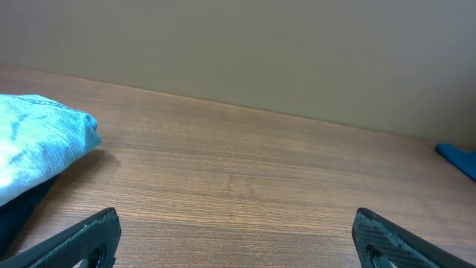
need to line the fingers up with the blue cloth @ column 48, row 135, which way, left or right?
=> Left
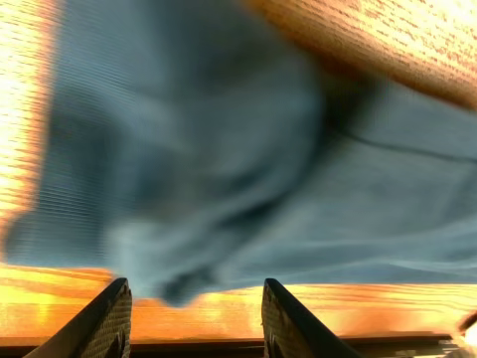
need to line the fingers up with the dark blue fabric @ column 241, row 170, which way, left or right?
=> Right
